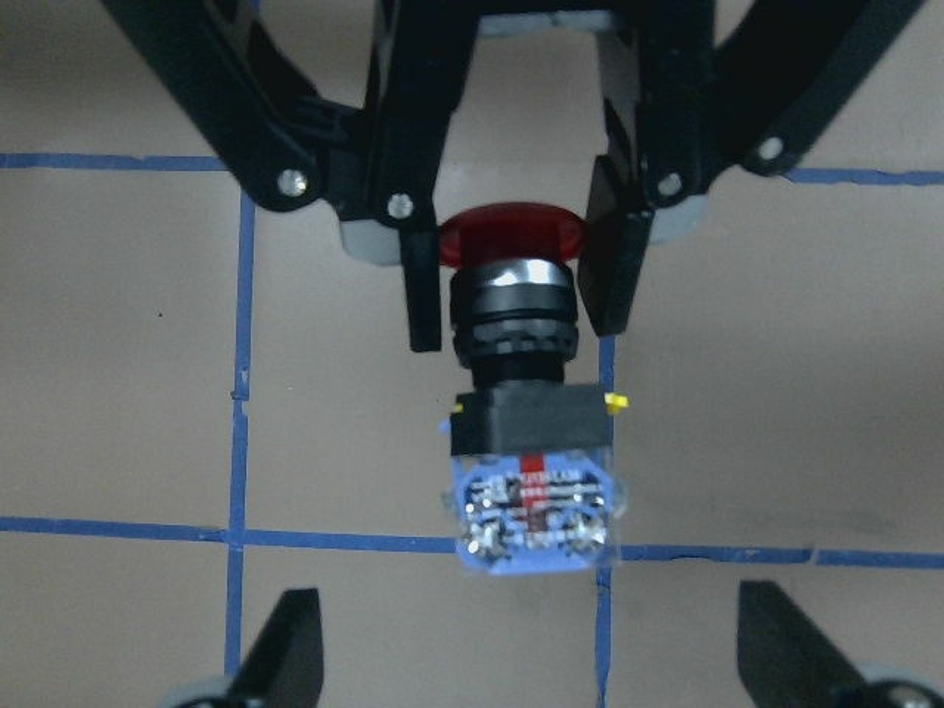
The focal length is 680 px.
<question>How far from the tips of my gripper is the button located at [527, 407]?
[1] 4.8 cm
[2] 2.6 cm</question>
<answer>1</answer>
